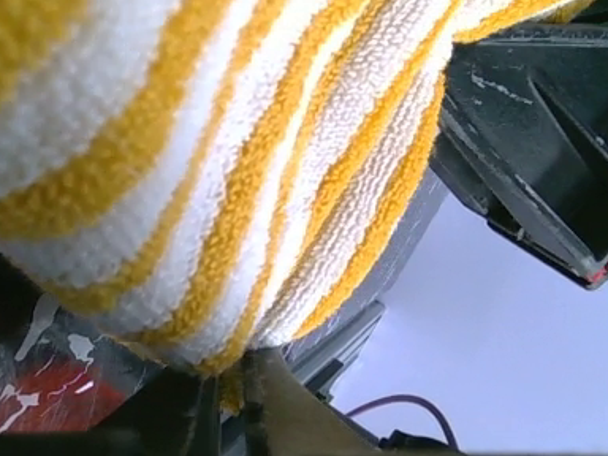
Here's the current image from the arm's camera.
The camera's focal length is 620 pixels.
Measured sideways from the fingers, the position of the fluffy striped towel at <160, 79> is 7mm left.
The distance from the camera to the fluffy striped towel at <160, 79> is 70mm.
